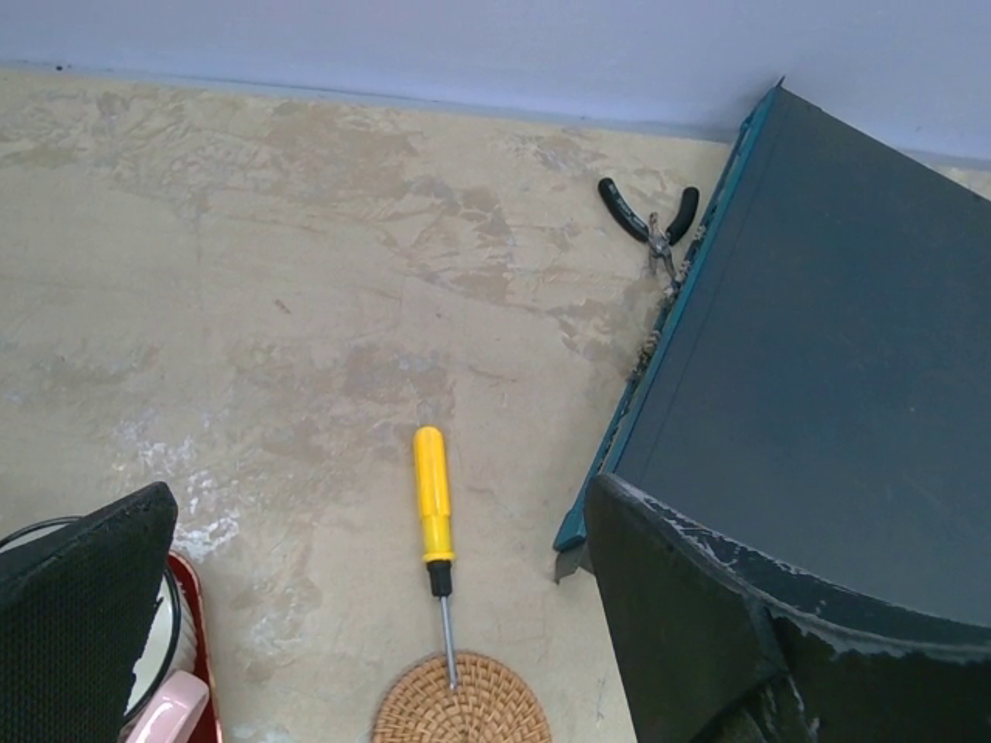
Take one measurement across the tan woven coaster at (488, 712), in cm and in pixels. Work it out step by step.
Physical size ≈ 8.2 cm
Opposite edges: (386, 698), (534, 698)
Size in the image = 534 - 386 = 148 px
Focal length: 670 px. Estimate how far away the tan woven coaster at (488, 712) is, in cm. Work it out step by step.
Depth = focal length * physical size / size in the image = 670 * 8.2 / 148 = 37.1 cm
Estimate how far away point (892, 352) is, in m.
0.458
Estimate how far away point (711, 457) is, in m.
0.399
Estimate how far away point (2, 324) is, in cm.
40.2
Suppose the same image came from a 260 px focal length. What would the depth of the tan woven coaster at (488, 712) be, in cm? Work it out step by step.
Depth = focal length * physical size / size in the image = 260 * 8.2 / 148 = 14.4 cm
